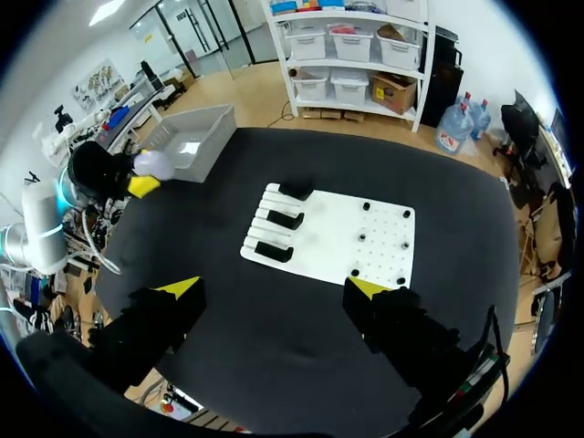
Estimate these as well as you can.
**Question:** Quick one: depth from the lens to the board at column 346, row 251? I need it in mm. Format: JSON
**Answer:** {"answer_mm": 298}

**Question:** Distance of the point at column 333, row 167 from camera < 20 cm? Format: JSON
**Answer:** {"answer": false}

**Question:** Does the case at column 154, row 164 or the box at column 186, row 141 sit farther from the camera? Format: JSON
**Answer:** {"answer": "box"}

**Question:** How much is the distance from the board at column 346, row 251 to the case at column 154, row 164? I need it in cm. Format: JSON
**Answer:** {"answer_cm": 30.4}

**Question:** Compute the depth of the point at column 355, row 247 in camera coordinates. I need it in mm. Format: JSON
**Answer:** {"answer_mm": 296}

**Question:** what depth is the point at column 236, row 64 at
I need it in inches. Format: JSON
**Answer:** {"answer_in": 108.7}

